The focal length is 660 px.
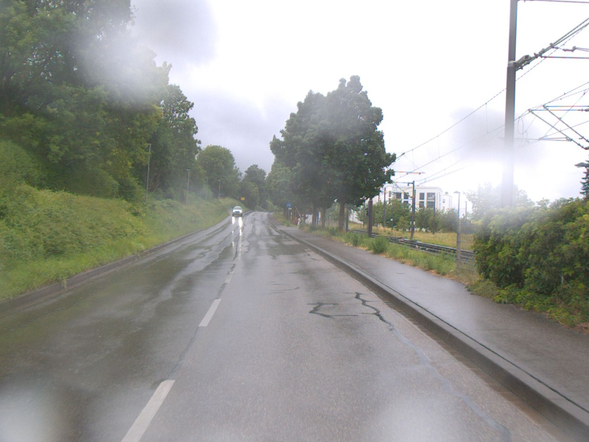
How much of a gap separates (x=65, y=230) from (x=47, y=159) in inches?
908

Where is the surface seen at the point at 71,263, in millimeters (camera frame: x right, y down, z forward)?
(-5283, 962, 15596)

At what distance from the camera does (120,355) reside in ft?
24.1

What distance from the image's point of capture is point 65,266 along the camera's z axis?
46.9 feet

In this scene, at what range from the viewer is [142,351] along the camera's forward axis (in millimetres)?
7626

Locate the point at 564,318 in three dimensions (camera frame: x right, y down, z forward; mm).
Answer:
(3647, 1249, 8877)

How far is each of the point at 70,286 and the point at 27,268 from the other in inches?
55.7

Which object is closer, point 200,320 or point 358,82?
point 200,320

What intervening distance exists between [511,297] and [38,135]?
32.6 metres

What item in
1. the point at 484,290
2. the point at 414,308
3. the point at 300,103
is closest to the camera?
the point at 414,308

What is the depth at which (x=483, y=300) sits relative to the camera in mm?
11174

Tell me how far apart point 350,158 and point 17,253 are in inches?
1212

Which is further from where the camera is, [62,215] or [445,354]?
[62,215]

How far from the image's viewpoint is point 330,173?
4245 cm

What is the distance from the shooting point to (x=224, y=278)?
52.7 ft

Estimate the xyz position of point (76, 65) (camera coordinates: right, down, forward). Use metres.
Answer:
(-13.92, -9.43, 41.98)

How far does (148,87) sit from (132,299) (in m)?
34.5

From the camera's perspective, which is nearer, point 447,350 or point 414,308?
point 447,350

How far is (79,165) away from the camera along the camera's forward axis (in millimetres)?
45211

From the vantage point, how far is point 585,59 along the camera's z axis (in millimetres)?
16287

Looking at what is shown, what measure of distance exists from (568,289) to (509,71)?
7750 millimetres

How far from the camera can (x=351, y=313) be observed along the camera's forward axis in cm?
1072

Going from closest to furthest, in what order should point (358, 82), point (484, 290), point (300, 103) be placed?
1. point (484, 290)
2. point (358, 82)
3. point (300, 103)
